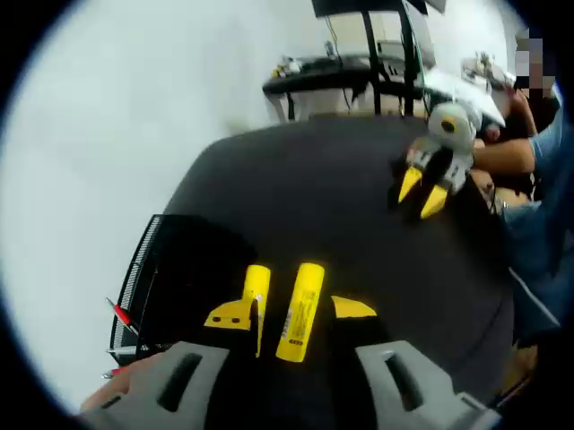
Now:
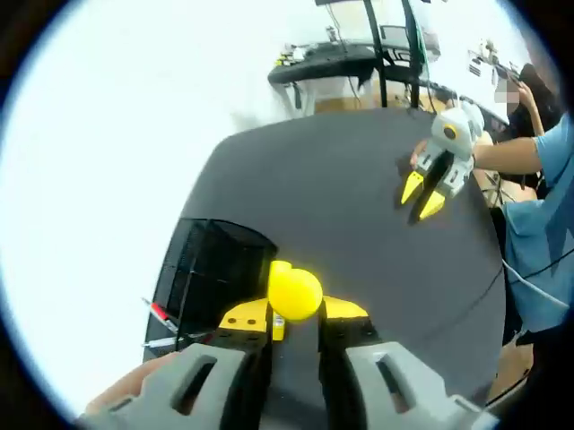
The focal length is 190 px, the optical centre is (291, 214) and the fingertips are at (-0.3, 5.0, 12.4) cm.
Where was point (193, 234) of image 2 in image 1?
[162, 233]
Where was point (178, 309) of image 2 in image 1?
[140, 314]
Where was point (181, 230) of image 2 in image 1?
[152, 229]
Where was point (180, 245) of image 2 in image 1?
[149, 244]
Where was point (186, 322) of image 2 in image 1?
[148, 329]
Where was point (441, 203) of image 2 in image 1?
[444, 199]
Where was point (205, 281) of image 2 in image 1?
[171, 285]
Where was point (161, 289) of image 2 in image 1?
[127, 291]
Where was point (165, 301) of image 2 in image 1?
[128, 304]
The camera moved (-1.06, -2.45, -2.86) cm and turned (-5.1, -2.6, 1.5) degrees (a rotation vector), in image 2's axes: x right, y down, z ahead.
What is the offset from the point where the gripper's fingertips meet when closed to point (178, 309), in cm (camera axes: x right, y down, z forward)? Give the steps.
Match in image 1: (140, 314)
Lens distortion: too large to triangulate
Depth by eye ≈ 19.8 cm
Right of the camera ≈ -15.3 cm
Down from the camera ≈ 12.8 cm
Offset = (right, down, depth) - fingertips = (-15.3, 12.8, 19.8) - (-0.3, 5.0, 12.4) = (-15.0, 7.8, 7.4) cm
Between the fingers? no
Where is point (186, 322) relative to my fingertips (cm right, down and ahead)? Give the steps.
Match in image 1: (148, 329)
Lens distortion: too large to triangulate
Depth by eye ≈ 18.4 cm
Right of the camera ≈ -13.4 cm
Down from the camera ≈ 13.7 cm
Offset = (right, down, depth) - fingertips = (-13.4, 13.7, 18.4) - (-0.3, 5.0, 12.4) = (-13.1, 8.7, 6.0) cm
Between the fingers? no
